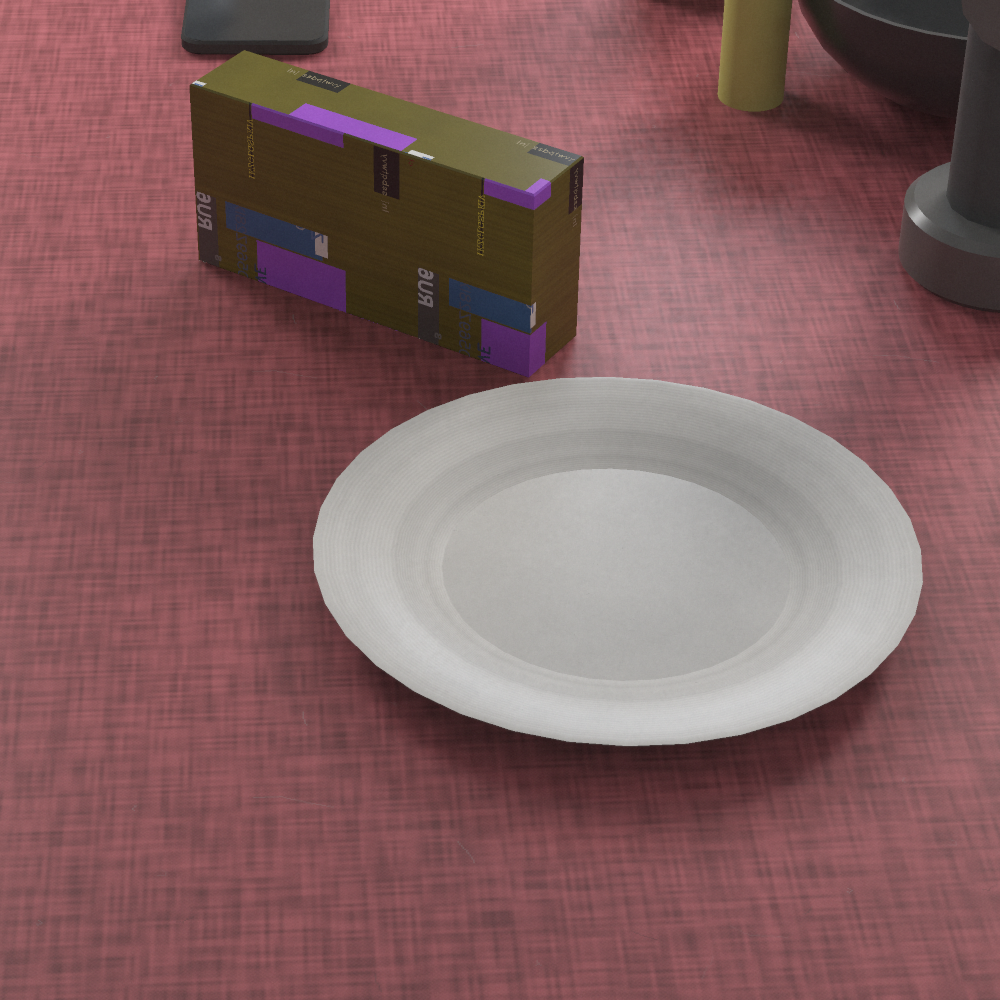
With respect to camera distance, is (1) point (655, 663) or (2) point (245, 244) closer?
(1) point (655, 663)

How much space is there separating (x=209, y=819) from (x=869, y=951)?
0.233 meters

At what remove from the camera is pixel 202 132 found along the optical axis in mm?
1202

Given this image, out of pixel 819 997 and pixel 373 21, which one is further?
pixel 373 21

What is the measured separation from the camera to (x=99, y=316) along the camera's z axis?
1.205 metres

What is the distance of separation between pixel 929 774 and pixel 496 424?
0.254m

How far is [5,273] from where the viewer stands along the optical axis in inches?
48.54

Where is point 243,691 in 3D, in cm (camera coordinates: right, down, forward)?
(-9.5, 7.1, 99.6)

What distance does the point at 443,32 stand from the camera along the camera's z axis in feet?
4.730

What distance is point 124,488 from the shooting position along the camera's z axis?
1099mm

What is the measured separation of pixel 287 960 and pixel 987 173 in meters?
0.522

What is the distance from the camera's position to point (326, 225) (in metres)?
1.189

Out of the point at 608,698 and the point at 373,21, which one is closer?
the point at 608,698

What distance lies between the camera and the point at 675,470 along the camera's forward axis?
110.8cm

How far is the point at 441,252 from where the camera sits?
1.160 m

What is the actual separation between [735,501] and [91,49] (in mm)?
510

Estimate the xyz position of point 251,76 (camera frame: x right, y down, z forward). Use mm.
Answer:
(-111, -189, 1198)
